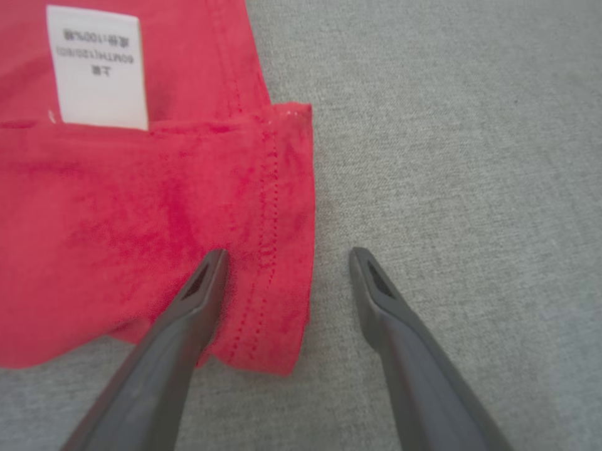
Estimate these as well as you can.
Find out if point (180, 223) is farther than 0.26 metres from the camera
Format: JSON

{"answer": false}

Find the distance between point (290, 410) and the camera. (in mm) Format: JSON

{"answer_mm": 88}

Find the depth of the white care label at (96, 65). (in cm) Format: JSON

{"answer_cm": 9.8}

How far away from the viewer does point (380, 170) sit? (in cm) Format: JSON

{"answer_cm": 11.9}

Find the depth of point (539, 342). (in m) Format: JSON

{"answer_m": 0.098}

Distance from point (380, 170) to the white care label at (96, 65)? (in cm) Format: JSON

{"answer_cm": 10.1}

